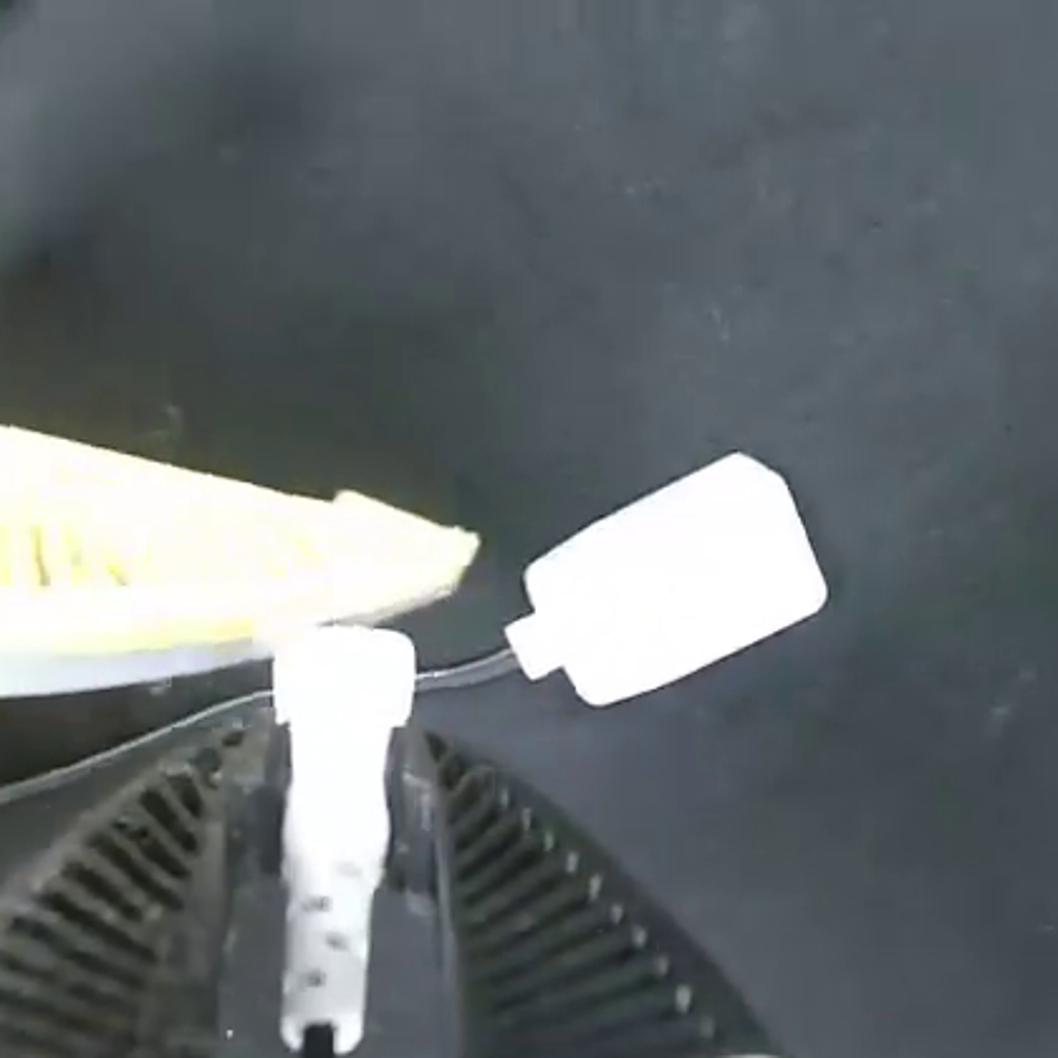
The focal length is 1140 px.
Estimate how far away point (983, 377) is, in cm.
21.9
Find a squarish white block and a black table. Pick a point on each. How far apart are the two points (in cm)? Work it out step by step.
Squarish white block: pixel (672, 582), depth ≈ 21.2 cm
Black table: pixel (920, 304), depth ≈ 21.5 cm
Offset in the image plane ≈ 6.9 cm
Depth offset = 21.5 − 21.2 = 0.3 cm
Distance = √(offset in the image plane² + depth offset²) = √(6.9² + 0.3²) = 6.9 cm
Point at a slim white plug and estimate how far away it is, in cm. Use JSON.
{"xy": [342, 872], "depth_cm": 12.7}
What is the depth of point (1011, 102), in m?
0.203
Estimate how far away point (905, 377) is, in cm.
21.9
